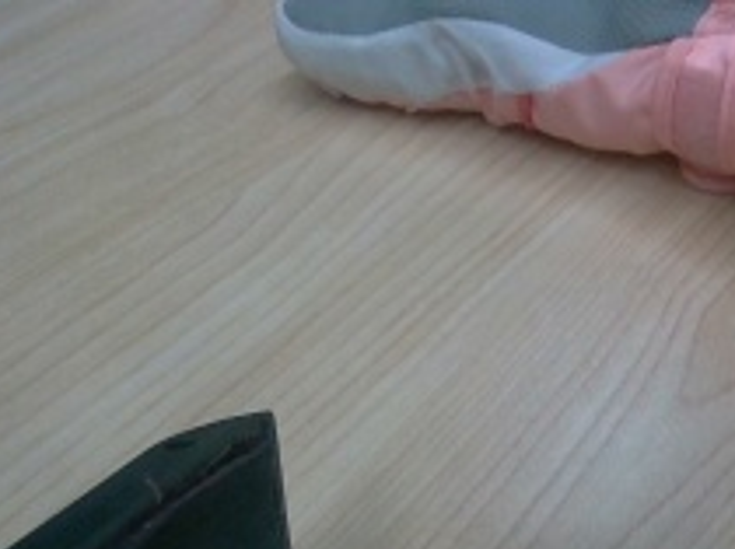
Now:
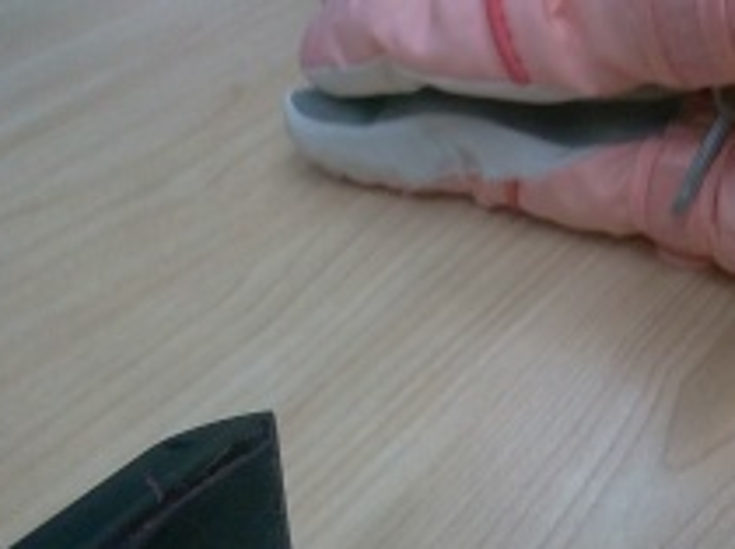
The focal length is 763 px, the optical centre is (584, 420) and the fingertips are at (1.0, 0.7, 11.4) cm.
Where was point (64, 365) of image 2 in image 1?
[46, 291]
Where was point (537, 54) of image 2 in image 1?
out of view
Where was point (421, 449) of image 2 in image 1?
[422, 380]
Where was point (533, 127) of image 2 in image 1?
[550, 30]
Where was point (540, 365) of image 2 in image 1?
[550, 293]
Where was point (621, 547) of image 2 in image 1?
[634, 485]
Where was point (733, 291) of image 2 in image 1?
out of view
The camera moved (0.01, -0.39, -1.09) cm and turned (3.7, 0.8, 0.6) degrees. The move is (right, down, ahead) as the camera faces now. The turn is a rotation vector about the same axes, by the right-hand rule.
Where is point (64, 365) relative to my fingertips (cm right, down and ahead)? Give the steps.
In image 1: (46, 291)
Lens distortion: small
With the camera's turn undone = (46, 291) rotated by (-3.7, -0.8, -0.6) degrees = (34, 346)
Parallax in x = 34 − 64 = -30 px
Pixels from centre = 34 − 584 = -550 px
Depth = (focal length × move right − pixels from centre × move ahead) ÷ parallax = (763 × 0.01 − (-550) × (-1.09)) ÷ (-30) = (7.63 − 599.5) ÷ (-30) = -591.87 ÷ (-30) = 19.7 cm
Right of the camera ≈ -13.6 cm
Down from the camera ≈ -1.4 cm
Offset = (right, down, depth) − fingertips = (-13.6, -1.4, 19.7) − (1.0, 0.7, 11.4) = (-14.6, -2.1, 8.3) cm
Between the fingers? no
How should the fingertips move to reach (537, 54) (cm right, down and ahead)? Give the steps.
In image 1: out of view, so can't triangulate
Depth by eye ≈ 16.1 cm
Right of the camera = (x − centre x) × depth ÷ focal length = (537 − 584) × 16.1 ÷ 763 = -1.0 cm
Down from the camera = (y − centre y) × depth ÷ focal length = (54 − 420) × 16.1 ÷ 763 = -7.7 cm
Offset = (right, down, depth) − fingertips = (-1.0, -7.7, 16.1) − (1.0, 0.7, 11.4) = (-2.0, -8.4, 4.7) cm
Between the fingers? no
